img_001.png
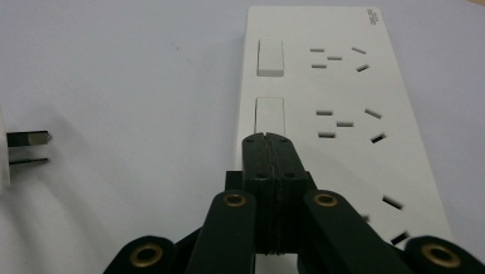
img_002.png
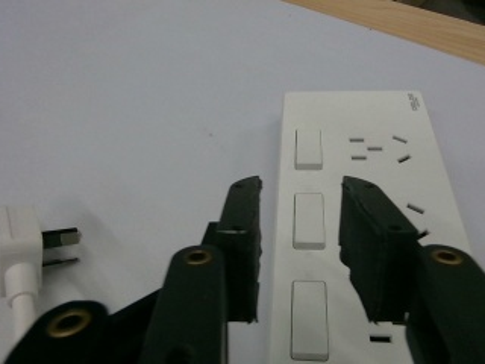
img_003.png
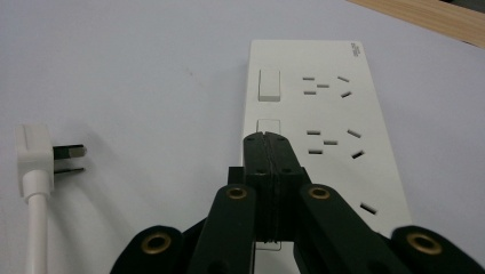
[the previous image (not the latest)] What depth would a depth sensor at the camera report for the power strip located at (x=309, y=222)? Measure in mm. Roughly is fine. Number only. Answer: 149
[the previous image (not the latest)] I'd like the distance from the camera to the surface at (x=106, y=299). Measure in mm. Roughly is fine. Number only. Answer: 169
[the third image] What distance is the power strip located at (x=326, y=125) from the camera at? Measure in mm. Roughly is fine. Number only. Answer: 148
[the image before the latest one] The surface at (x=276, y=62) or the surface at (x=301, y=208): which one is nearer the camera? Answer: surface at (x=301, y=208)
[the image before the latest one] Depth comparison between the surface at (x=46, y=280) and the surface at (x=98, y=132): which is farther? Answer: surface at (x=98, y=132)
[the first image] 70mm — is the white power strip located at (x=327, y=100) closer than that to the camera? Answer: no
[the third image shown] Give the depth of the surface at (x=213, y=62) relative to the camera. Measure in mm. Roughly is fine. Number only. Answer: 217
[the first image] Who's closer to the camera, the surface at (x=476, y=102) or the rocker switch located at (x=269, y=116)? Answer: rocker switch located at (x=269, y=116)
